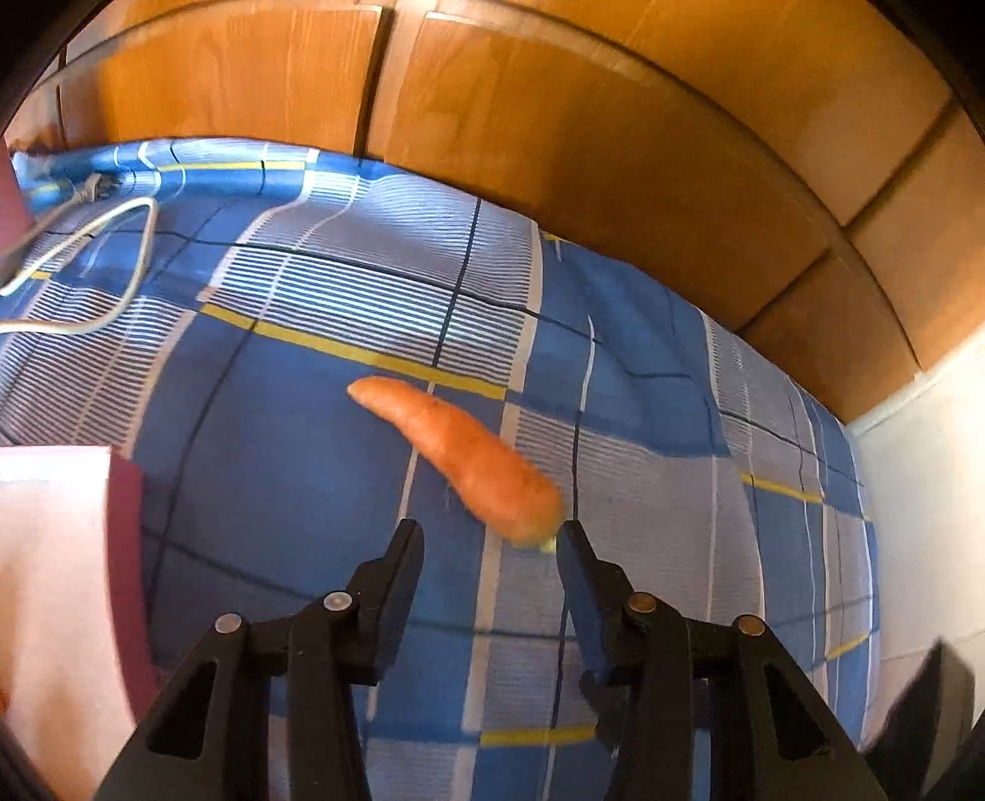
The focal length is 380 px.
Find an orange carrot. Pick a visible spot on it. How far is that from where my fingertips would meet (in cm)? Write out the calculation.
Where the fingertips would meet: at (488, 527), depth ≈ 13.1 cm
Orange carrot: at (459, 459), depth ≈ 14.7 cm
Forward = object depth - fingertip depth = 14.7 - 13.1 = 1.6 cm
Right of the fingertips ≈ -1.1 cm
Down from the fingertips ≈ -2.3 cm
Total distance = √(forward² + right² + down²) = √(1.6² + (-1.1)² + (-2.3)²) = 3.0 cm
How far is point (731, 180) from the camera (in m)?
0.191
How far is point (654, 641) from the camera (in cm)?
6.3
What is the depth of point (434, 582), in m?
0.139
